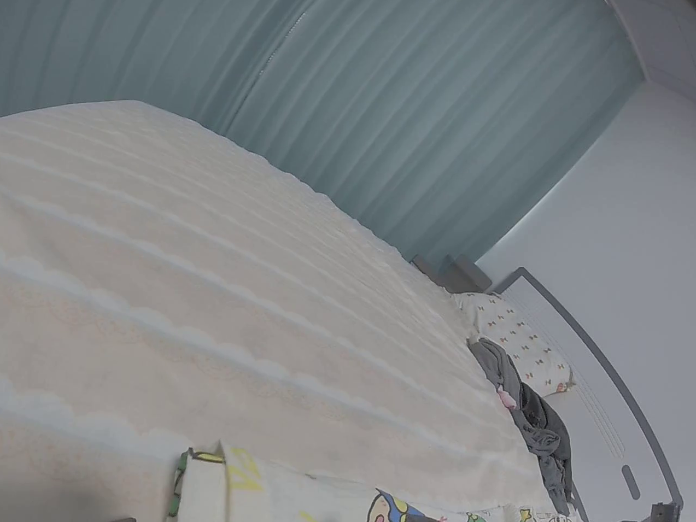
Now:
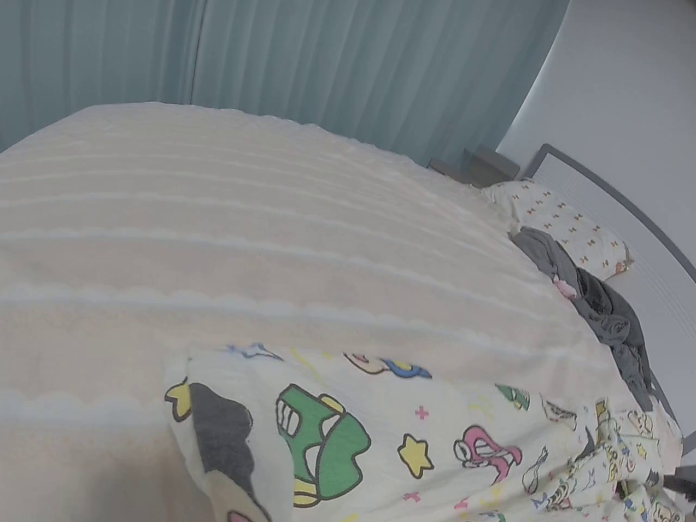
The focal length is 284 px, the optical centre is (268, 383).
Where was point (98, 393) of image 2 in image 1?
[94, 407]
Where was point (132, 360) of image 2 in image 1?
[134, 383]
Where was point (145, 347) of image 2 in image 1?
[148, 374]
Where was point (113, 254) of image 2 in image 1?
[131, 265]
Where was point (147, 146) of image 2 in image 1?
[180, 164]
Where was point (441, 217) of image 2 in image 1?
[415, 315]
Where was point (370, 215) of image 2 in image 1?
[359, 300]
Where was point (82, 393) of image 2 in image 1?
[77, 402]
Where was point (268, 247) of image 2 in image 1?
[271, 307]
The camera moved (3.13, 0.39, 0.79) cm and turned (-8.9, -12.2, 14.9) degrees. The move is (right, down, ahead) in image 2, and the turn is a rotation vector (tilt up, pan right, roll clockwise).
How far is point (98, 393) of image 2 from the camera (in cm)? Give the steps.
Match in image 1: (94, 407)
Lens distortion: too large to triangulate
Depth ~ 12.3 cm
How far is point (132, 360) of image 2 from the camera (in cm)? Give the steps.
Match in image 1: (134, 383)
Lens distortion: too large to triangulate
Depth ~ 13.7 cm
